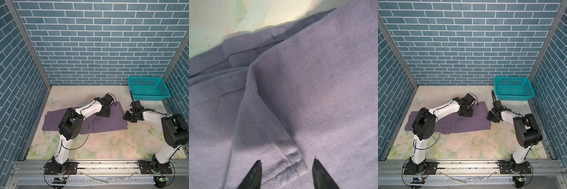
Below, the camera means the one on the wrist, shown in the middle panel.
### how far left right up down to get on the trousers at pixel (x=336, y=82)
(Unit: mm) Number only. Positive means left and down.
(-49, -54)

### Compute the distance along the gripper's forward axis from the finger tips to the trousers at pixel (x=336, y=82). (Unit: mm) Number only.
41

